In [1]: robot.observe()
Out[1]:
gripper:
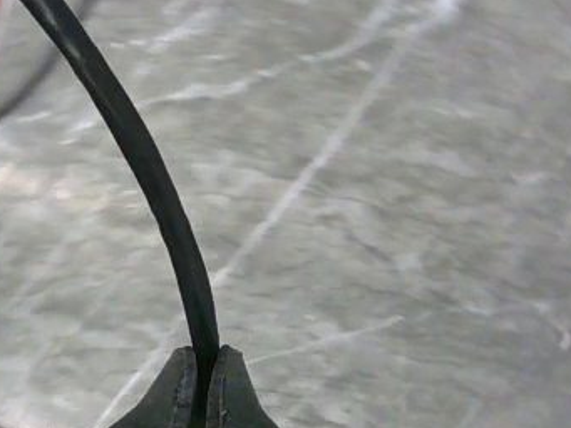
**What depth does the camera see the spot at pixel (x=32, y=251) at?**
34.2cm

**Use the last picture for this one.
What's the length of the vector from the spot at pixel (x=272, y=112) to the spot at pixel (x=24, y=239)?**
14.9cm

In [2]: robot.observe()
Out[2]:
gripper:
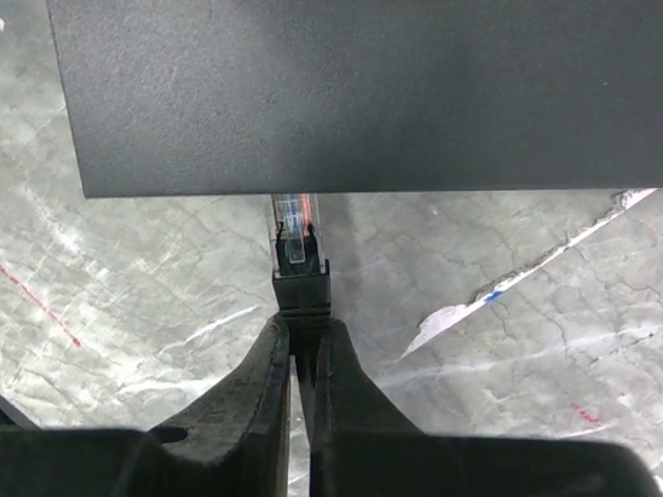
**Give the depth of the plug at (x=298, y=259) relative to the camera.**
12.6cm

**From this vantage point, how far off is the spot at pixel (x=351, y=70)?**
10.2cm

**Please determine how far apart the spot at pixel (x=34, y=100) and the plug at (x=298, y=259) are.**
7.2cm

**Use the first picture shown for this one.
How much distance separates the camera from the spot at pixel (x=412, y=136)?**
35.7cm

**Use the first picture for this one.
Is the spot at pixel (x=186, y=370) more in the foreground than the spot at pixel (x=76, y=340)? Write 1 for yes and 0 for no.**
1

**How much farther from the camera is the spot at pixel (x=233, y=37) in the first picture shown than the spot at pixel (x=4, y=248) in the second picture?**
22.0cm

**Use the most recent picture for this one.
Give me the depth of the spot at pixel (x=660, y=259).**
14.1cm

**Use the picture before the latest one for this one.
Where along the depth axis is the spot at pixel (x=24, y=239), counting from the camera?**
34.3cm

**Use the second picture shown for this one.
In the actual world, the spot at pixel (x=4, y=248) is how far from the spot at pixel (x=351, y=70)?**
10.3cm

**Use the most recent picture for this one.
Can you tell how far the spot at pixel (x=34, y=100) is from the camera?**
13.1cm

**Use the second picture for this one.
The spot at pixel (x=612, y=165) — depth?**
10.7cm

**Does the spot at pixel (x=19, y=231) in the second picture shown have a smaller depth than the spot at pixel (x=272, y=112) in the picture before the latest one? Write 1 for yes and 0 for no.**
1

